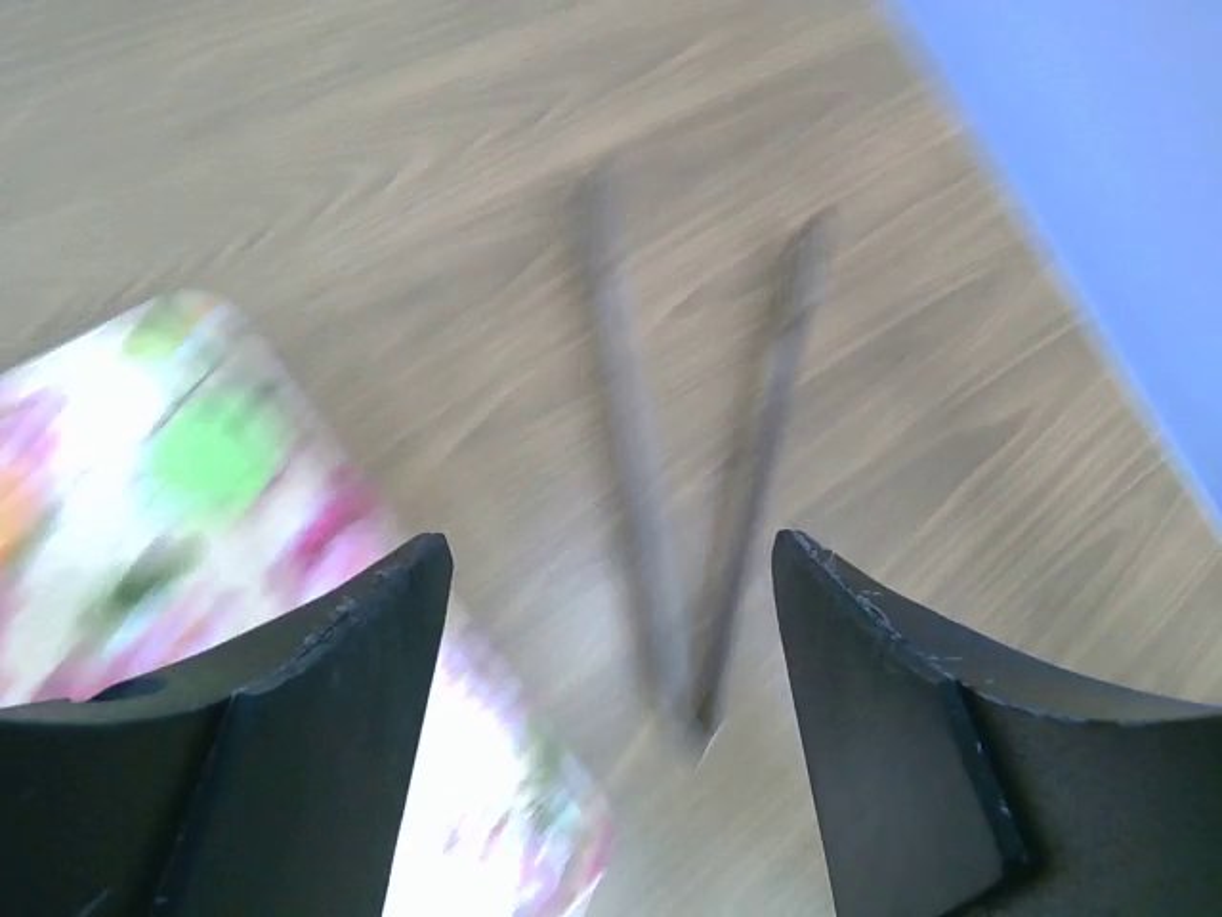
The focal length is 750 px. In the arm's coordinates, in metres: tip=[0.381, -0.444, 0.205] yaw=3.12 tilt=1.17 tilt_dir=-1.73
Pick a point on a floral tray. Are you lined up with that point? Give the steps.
Floral tray: pixel (184, 505)
Going straight down, the gripper lands at: (481, 615)
Error right in the picture ≈ -0.121 m
Error up in the picture ≈ 0.039 m
Picture right, in the arm's axes = (cos(yaw), sin(yaw)) = (cos(3.12), sin(3.12)) = (-1.000, 0.022)
Picture up, in the arm's axes = (-sin(yaw), cos(yaw)) = (-0.022, -1.000)
Move = error right × picture right + error up × picture up = -0.121 × (-1.000, 0.022) + 0.039 × (-0.022, -1.000) = (0.120, -0.042) m
New position = tip + move = (0.381, -0.444) + (0.120, -0.042) = (0.501, -0.486) m
Length of the move = √(0.120² + (-0.042)²) = 0.127 m
Lined up (within 0.02 m)? 0.127 ≥ 0.02, so no
